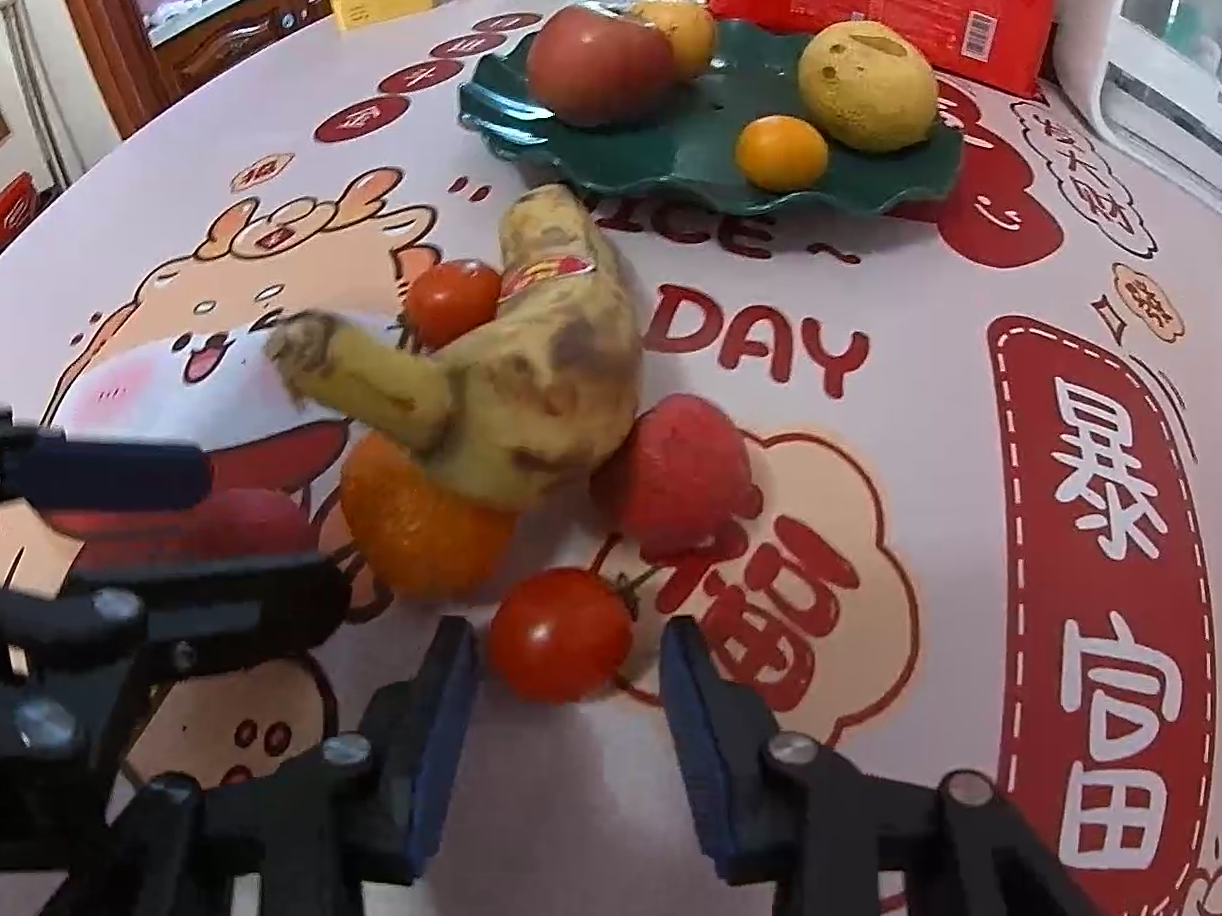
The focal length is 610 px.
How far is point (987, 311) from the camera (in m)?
0.180
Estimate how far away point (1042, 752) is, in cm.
10.2
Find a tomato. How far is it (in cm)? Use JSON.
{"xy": [561, 631], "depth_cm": 11.0}
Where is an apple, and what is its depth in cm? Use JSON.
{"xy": [600, 67], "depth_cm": 21.3}
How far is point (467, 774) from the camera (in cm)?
11.6
